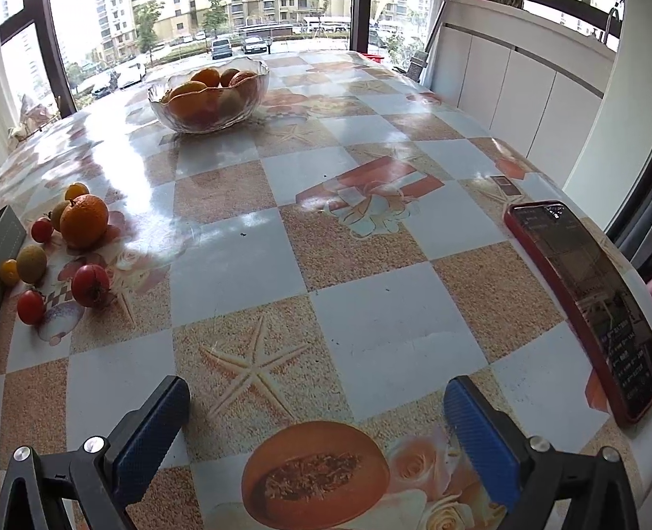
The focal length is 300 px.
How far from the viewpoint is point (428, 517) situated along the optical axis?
0.075 m

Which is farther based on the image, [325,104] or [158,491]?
[325,104]

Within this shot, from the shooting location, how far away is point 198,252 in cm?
15.5

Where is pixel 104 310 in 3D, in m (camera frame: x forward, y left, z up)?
(0.129, 0.119, -0.021)

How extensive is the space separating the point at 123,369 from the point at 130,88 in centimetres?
60.7

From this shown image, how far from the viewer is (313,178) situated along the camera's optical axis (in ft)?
0.657

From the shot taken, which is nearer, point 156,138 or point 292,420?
point 292,420

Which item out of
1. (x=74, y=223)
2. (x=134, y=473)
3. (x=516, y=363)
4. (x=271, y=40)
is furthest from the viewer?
(x=271, y=40)

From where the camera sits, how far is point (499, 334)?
12.7cm

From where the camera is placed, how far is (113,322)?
0.410 feet

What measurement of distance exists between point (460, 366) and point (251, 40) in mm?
3542

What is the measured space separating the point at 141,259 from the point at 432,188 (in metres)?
0.193

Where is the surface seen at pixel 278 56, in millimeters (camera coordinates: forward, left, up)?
(482, 86, 409)

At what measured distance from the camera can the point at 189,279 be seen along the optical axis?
0.471 feet

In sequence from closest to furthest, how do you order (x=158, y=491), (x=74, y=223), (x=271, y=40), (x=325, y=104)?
(x=158, y=491) → (x=74, y=223) → (x=325, y=104) → (x=271, y=40)

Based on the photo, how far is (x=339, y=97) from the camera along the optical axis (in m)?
0.317

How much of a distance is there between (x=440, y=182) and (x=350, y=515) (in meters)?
0.209

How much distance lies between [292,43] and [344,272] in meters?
3.361

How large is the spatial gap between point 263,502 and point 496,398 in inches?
4.08

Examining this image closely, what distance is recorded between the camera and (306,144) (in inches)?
9.22

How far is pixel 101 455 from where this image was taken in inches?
2.01

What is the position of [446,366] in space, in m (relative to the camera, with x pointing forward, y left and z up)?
(0.117, -0.052, -0.042)

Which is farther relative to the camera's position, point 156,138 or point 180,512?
point 156,138
